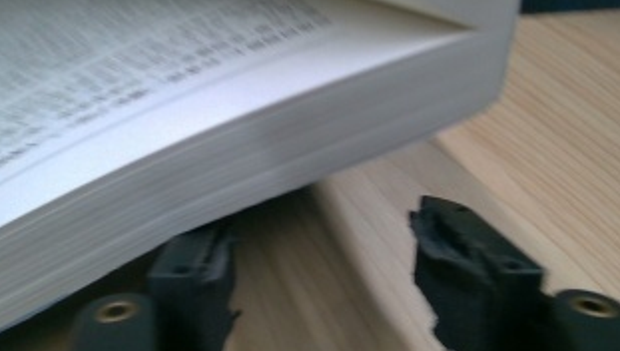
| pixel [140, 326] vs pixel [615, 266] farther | pixel [615, 266] |
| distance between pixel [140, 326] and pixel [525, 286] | 0.059m |
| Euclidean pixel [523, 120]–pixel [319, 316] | 0.107m |
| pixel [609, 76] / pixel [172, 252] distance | 0.185m |
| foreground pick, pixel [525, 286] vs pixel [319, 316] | pixel [525, 286] |
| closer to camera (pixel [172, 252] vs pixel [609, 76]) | pixel [172, 252] |
